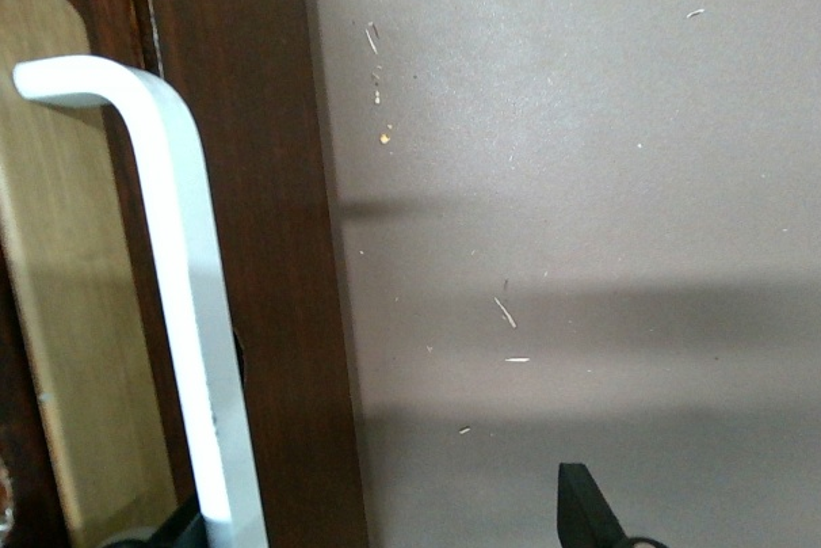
<question>How far do I shift left or right to line up with the white handle at <178, 286>, in centimeters? Tell me briefly.</question>
<answer>About 4.4 cm to the left.</answer>
<question>In the picture from the camera on the wrist, what's the up/down difference between the white handle at <178, 286> and the gripper's direction line, in centimeters? Tell me briefly.</question>
<answer>Just 6.5 cm up.</answer>
